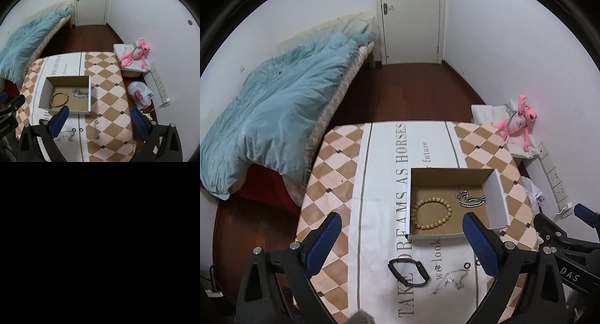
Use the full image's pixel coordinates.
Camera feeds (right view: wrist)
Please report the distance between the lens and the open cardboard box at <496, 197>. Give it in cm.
Its depth is about 25.5 centimeters.

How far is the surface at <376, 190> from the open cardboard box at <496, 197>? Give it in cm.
25.2 centimeters or so.

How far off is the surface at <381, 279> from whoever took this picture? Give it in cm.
Its depth is about 22.7 centimeters.

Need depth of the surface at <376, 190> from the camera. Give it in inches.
Roughly 13.0 inches from the viewpoint.

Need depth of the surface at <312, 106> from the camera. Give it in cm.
Somewhere near 42.7 centimeters.

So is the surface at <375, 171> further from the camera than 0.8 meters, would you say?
No.

